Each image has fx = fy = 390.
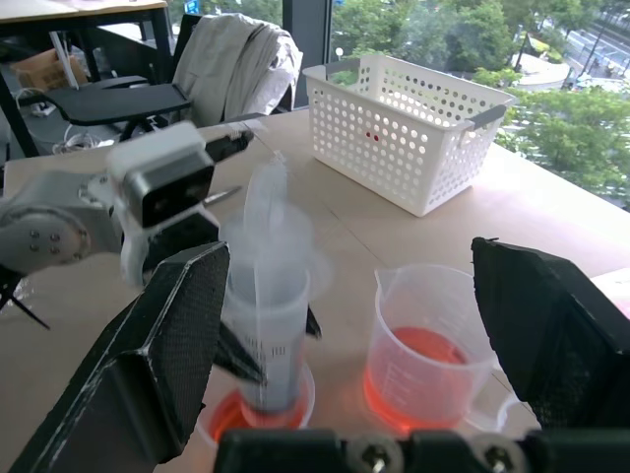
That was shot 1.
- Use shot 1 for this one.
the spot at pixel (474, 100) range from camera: 56 centimetres.
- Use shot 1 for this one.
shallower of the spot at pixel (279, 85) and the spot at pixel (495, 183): The spot at pixel (495, 183).
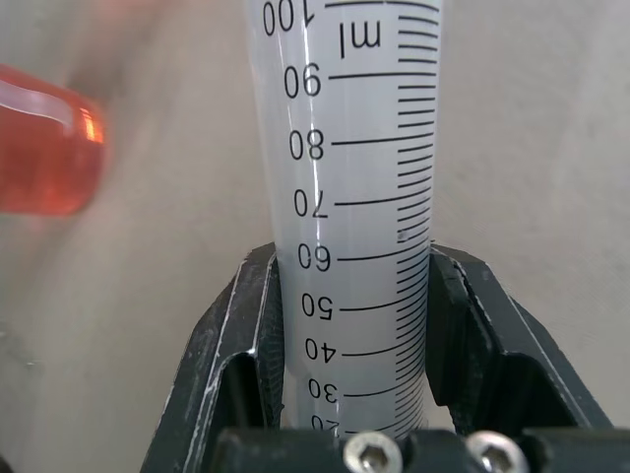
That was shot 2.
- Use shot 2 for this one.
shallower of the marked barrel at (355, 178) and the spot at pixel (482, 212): The marked barrel at (355, 178).
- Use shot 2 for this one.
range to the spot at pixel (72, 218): 20 centimetres.
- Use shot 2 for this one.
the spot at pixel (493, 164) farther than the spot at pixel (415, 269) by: 4 centimetres.
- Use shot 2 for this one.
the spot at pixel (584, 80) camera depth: 10 centimetres.
